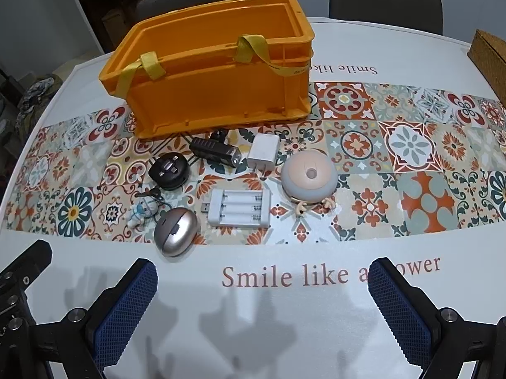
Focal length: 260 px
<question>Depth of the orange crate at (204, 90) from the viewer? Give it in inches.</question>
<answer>about 13.0 inches</answer>
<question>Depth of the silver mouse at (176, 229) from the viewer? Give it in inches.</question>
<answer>about 11.3 inches</answer>
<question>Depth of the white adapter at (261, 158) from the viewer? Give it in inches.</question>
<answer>about 13.1 inches</answer>
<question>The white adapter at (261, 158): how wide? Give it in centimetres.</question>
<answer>about 3.7 centimetres</answer>
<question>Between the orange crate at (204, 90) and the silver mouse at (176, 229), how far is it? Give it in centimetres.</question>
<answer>about 19.0 centimetres</answer>
